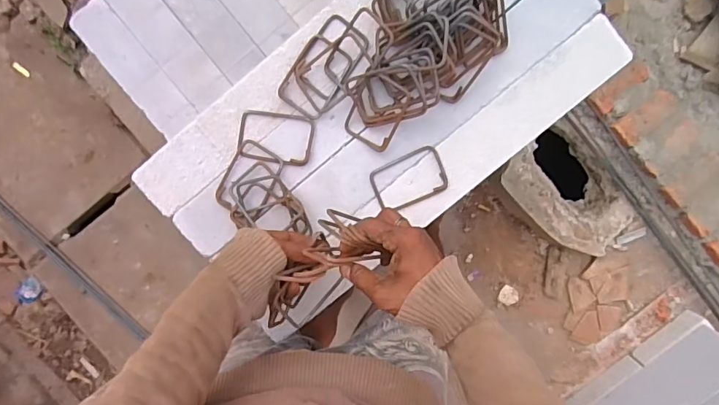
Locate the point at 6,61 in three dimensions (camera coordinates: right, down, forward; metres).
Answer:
(-1.017, -0.406, 1.361)

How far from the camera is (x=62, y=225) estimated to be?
4.646 feet

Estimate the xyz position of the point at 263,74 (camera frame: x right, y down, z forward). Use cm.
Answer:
(-12.2, -16.1, 59.5)

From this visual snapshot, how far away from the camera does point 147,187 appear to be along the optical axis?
1.994 ft

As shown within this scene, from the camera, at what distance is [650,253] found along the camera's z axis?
1.24 meters

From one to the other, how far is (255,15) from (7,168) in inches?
42.63

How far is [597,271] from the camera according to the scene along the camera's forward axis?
126.7cm

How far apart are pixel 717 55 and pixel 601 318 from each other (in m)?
0.72

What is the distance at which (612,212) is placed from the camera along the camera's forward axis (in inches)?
48.94

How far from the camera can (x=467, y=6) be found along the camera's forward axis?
20.45 inches

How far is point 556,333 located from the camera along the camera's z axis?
1.30 meters

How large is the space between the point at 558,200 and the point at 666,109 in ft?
1.07

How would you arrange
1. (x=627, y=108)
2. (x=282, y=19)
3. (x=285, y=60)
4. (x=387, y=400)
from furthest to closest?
(x=627, y=108)
(x=282, y=19)
(x=285, y=60)
(x=387, y=400)

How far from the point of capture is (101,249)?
1.44 m

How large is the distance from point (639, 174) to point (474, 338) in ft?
3.36

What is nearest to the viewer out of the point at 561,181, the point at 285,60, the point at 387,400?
the point at 387,400

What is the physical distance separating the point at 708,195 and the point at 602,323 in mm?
424

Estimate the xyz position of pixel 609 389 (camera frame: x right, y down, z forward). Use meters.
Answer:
(0.658, 0.491, 1.236)

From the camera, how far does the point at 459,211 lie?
1261mm

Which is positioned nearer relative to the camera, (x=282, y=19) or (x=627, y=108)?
(x=282, y=19)

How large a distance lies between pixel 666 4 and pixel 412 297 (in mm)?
1196

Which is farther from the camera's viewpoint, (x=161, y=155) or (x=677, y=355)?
(x=677, y=355)
